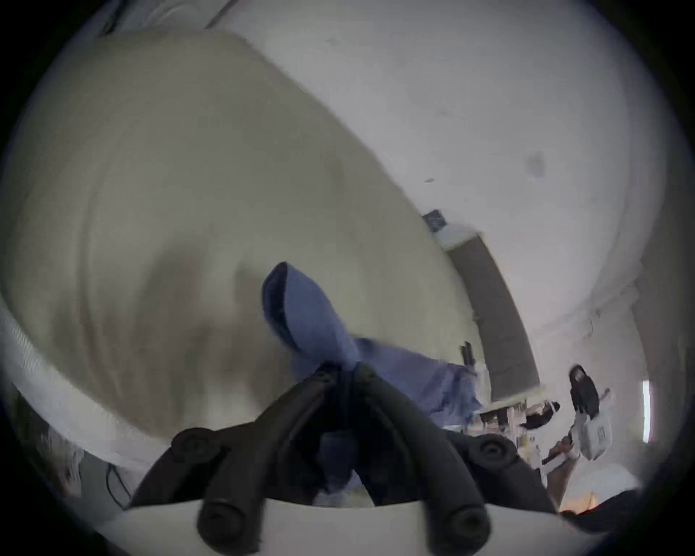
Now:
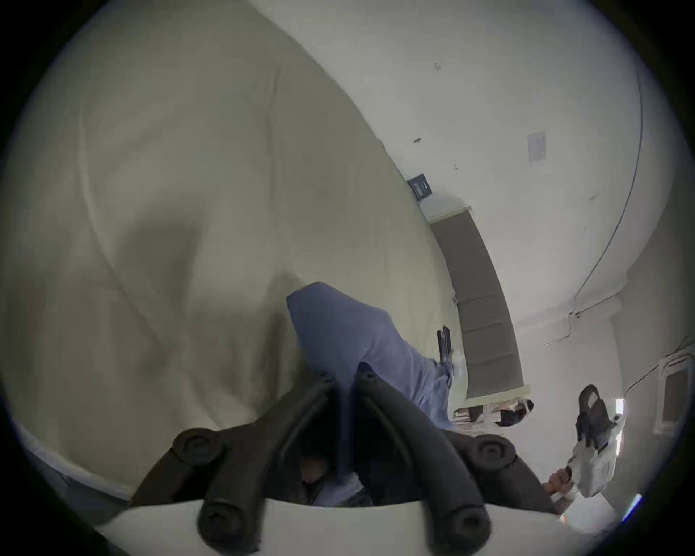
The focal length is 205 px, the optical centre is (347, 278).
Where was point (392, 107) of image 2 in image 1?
[405, 153]
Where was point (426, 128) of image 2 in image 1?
[436, 167]
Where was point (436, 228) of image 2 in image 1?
[452, 255]
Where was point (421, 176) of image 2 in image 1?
[436, 211]
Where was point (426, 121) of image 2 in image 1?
[435, 161]
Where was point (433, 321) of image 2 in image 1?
[453, 337]
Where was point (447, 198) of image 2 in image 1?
[461, 227]
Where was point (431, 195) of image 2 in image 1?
[446, 226]
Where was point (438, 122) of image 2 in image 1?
[445, 161]
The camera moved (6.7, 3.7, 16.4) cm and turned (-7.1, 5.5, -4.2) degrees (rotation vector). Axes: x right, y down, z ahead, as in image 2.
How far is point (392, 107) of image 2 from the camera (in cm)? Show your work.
Same point in image 1: (405, 153)
Lens distortion: too large to triangulate
Depth by eye: about 76.5 cm
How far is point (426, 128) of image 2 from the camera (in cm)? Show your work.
Same point in image 1: (436, 167)
Lens distortion: too large to triangulate
Depth by eye: about 84.5 cm
